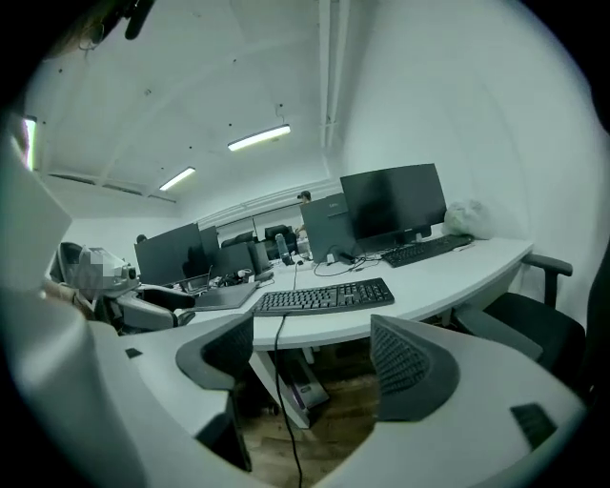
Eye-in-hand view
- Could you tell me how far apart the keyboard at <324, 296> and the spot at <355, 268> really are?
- 30.3 centimeters
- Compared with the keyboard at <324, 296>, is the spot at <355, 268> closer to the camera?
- no
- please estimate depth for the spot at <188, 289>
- 96.8 centimeters
